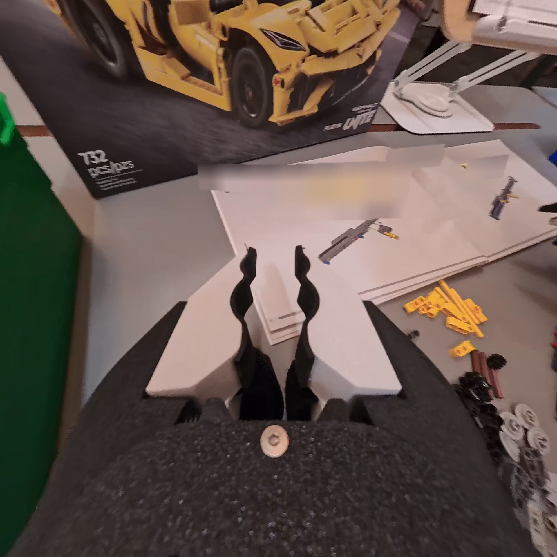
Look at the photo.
The surface at (105, 218) has a depth from the camera of 21.6 centimetres.
The distance between the lens and the surface at (499, 54) is 306.2 centimetres.
From the lens, the surface at (285, 238) is about 23.8 centimetres away.
